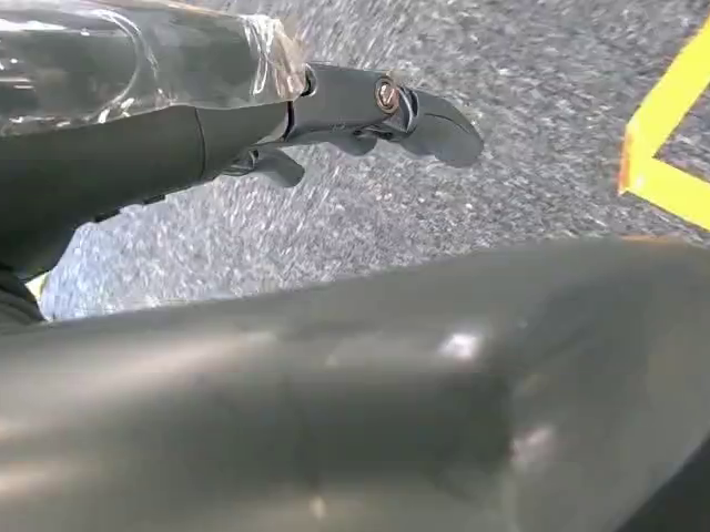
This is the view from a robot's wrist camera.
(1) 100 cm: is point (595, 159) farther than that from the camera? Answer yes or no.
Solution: no
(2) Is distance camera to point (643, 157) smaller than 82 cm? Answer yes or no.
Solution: yes
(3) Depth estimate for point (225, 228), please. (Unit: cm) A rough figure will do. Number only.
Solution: 75
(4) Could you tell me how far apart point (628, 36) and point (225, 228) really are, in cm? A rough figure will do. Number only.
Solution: 58
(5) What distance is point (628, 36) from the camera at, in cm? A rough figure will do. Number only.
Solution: 50
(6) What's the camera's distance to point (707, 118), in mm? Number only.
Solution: 464
